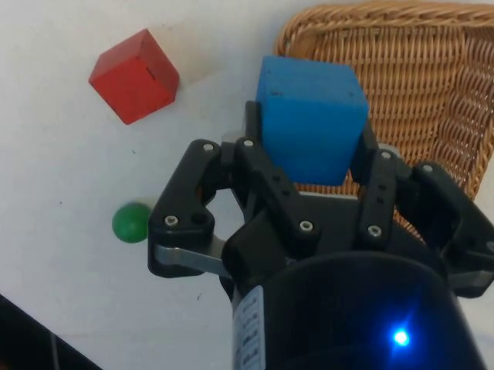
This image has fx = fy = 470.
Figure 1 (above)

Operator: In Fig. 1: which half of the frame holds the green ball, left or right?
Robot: left
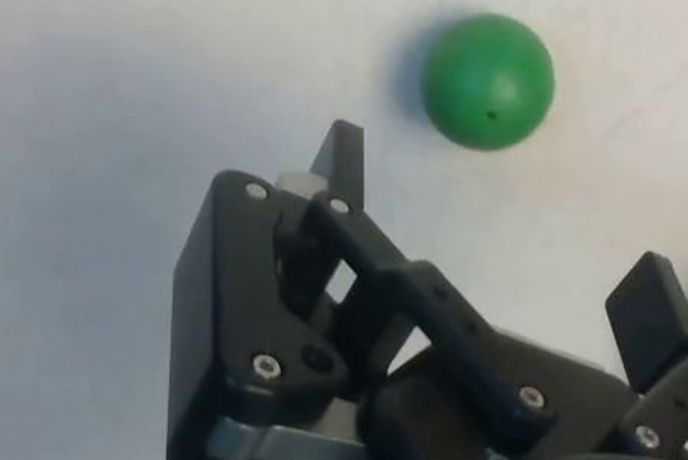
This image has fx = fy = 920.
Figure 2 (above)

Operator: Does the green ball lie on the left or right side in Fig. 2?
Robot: right
